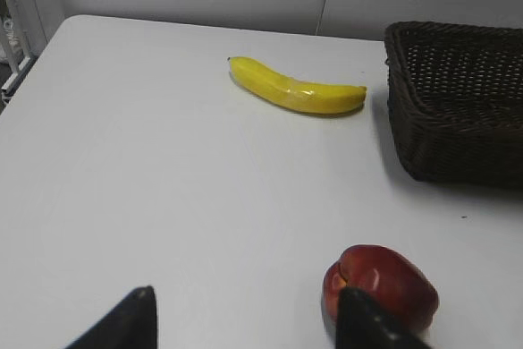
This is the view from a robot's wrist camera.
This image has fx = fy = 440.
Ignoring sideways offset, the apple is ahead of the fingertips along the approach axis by 0.194 metres.
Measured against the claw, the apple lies right.
